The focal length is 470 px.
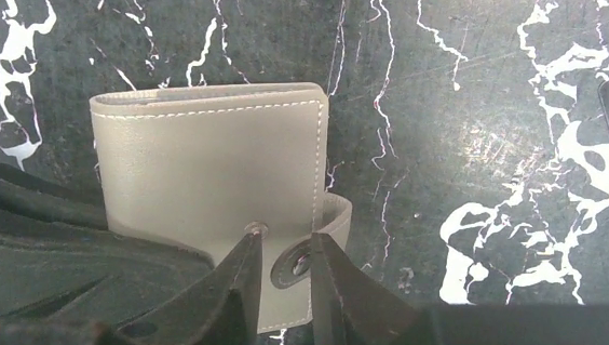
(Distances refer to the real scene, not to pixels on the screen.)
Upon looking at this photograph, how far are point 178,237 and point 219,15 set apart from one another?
79 millimetres

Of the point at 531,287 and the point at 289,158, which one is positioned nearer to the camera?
the point at 289,158

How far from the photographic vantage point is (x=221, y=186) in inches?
6.28

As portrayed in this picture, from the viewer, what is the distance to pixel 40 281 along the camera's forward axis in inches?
5.51

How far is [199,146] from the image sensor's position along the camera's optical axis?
151mm

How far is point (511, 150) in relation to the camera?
0.555 ft

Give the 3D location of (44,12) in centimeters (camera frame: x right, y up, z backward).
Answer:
(-9.7, 5.9, -17.2)

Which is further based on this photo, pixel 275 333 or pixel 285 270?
pixel 275 333

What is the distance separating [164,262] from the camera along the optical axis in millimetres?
158

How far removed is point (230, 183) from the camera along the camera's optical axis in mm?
160

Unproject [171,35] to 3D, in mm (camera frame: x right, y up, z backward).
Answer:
(-48, 49, -169)

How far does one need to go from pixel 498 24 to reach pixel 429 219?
2.90 inches

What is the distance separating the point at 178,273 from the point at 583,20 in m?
0.16

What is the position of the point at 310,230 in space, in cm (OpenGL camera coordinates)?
(0.2, -2.2, -17.9)

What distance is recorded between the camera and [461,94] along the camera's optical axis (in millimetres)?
164

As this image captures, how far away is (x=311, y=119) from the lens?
157 mm

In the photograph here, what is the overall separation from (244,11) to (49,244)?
0.322 feet

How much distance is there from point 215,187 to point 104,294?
5.1cm

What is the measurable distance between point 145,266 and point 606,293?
177mm

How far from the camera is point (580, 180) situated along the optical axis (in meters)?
0.17

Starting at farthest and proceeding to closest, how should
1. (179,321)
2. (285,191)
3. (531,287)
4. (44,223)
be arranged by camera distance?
(531,287) → (285,191) → (44,223) → (179,321)

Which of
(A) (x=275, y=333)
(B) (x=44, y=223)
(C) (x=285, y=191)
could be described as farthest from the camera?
(A) (x=275, y=333)
